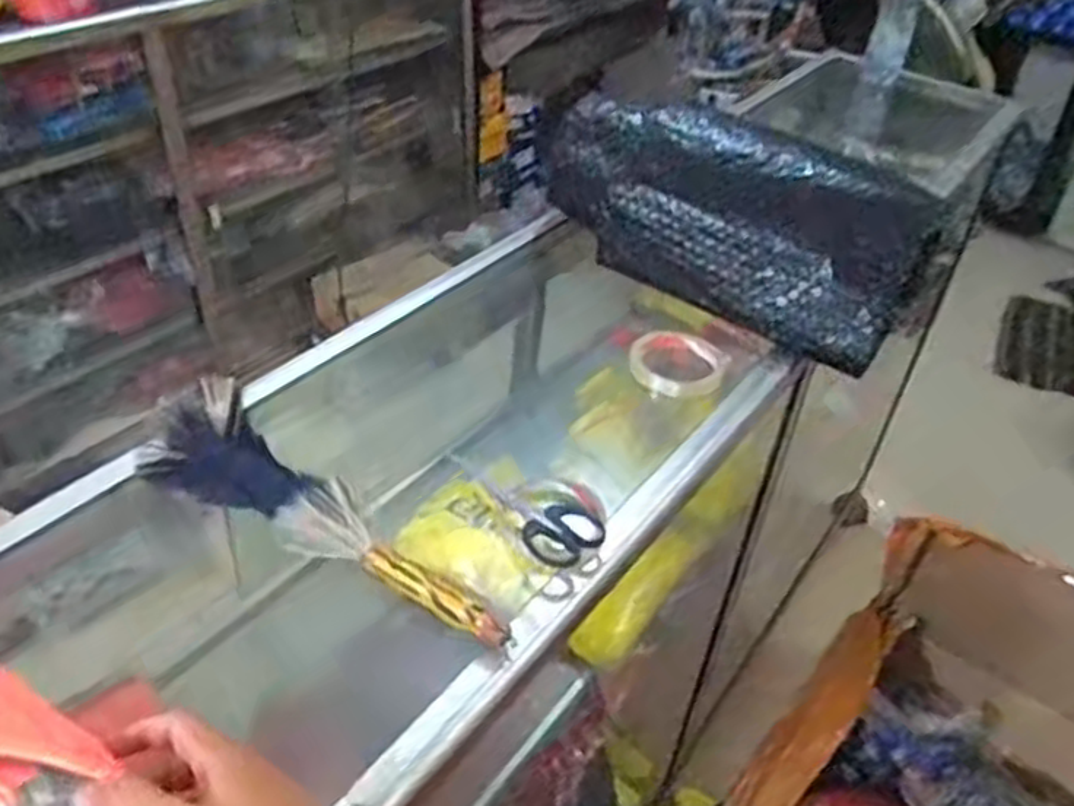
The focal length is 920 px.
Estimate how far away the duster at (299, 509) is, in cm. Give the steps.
Edge pixels: (137, 453), (508, 631)
Actual span ≈ 30.5 cm
Apparent span = √((508 − 137)² + (631 − 453)²) = 411 px
Distance = focal length × actual span ÷ apparent span = 920 × 30.5 ÷ 411 = 68.3 cm
